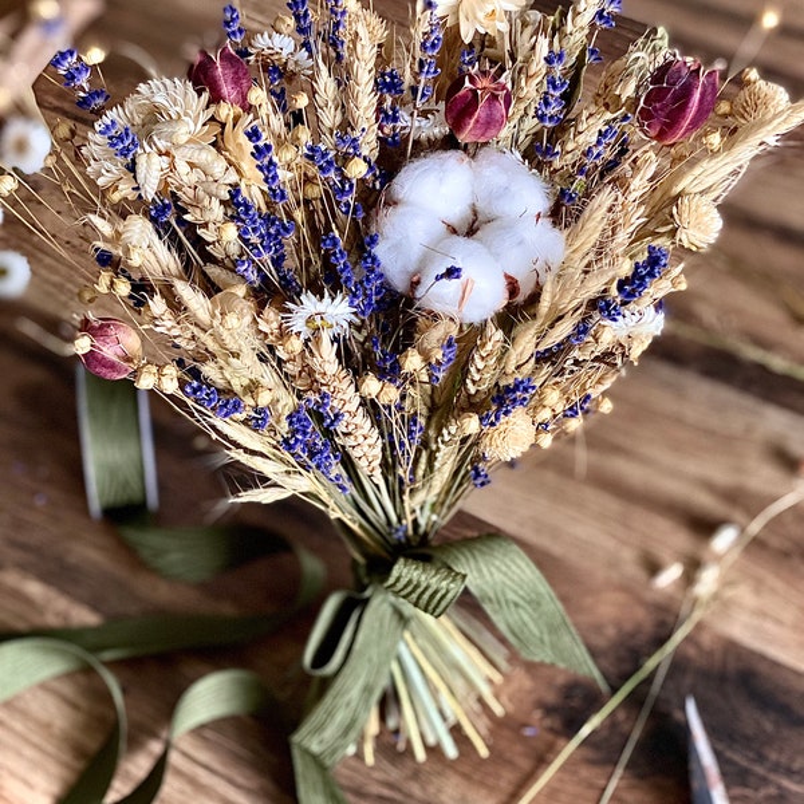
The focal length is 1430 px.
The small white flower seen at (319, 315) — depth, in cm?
42.1 cm
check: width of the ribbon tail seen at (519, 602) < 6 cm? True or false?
True
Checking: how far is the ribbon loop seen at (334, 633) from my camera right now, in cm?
57.4 cm
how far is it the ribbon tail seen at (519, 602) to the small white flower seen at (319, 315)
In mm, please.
188 mm
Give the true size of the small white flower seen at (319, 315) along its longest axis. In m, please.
0.021 m
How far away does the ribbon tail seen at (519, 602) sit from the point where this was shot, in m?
0.561 m
